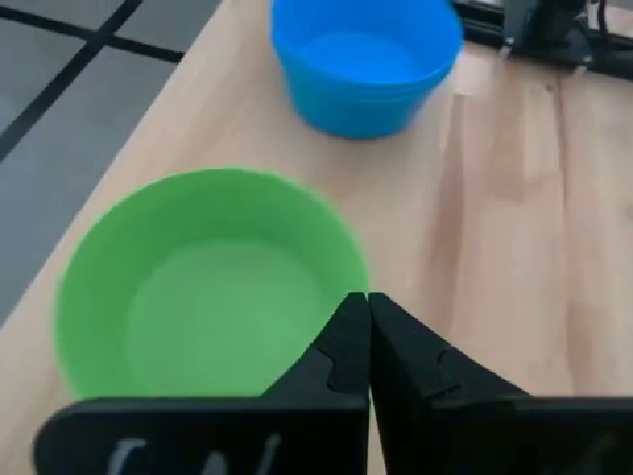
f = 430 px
distance camera the spot at pixel [537, 305]
(a) 403 mm
(b) 213 mm
(a)
How far back from the lens is the spot at pixel [375, 331]?
(a) 82 mm
(b) 56 mm
(a)
the depth at the spot at pixel [23, 172]?
(a) 1428 mm
(b) 2089 mm
(c) 977 mm
(a)
Give an estimate of the distance between the spot at pixel [454, 228] and the spot at pixel [118, 388].
(a) 542 mm
(b) 815 mm
(c) 360 mm
(c)
Less than 300 mm between the lens and the spot at pixel [152, 314]?
(a) Yes
(b) No
(a)
